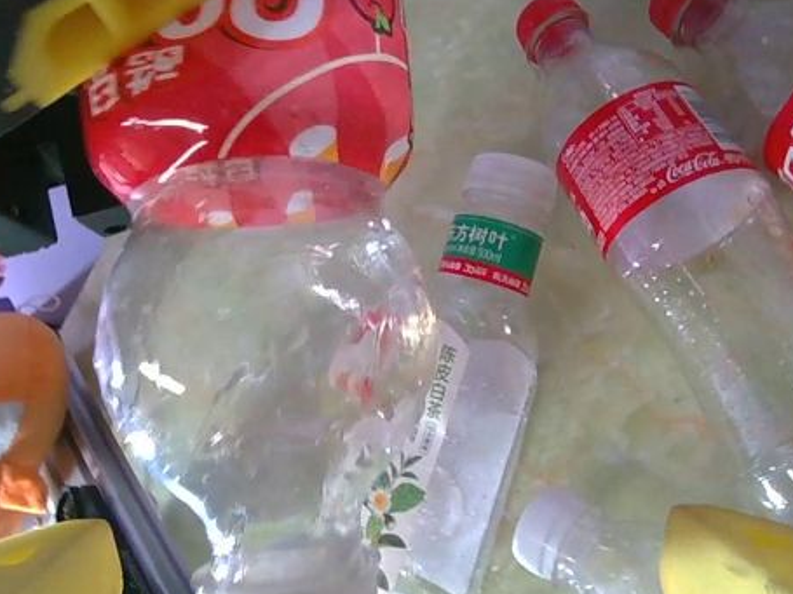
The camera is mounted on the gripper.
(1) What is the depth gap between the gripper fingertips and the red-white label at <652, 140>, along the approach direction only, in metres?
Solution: 0.170
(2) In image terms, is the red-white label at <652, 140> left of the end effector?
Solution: no
